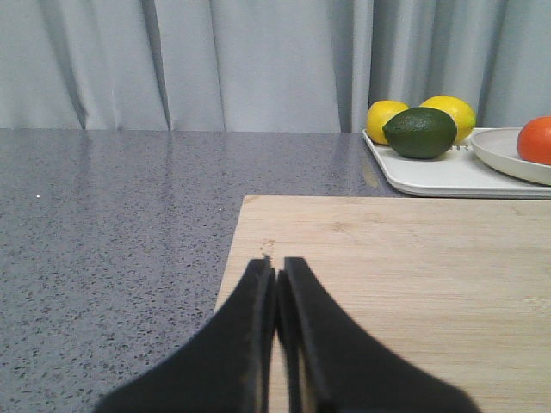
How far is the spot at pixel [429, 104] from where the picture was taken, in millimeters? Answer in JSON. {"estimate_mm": 603}
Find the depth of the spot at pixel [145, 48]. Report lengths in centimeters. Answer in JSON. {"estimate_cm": 64.4}
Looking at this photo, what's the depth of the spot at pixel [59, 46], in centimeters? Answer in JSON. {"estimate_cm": 64.7}
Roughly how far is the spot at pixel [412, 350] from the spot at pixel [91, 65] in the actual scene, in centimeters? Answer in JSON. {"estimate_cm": 63.0}
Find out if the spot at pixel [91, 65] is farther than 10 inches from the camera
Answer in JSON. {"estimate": true}
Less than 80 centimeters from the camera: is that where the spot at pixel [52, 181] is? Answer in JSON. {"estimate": true}
